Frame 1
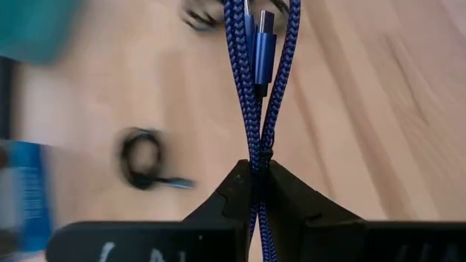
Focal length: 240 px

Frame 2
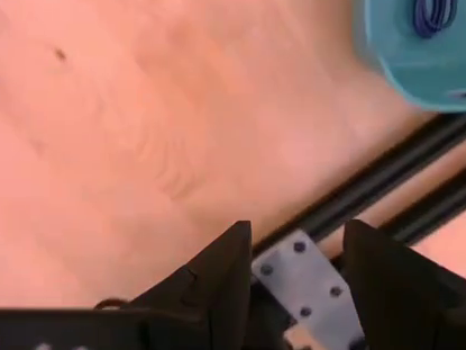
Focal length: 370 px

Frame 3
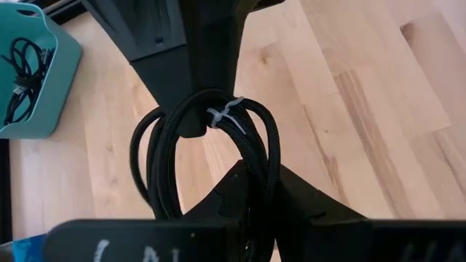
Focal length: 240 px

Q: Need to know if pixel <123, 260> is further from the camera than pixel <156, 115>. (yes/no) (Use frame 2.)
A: Yes
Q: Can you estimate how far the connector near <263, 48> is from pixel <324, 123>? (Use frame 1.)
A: 22.5 centimeters
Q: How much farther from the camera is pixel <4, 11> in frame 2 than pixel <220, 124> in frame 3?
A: 12.2 centimeters
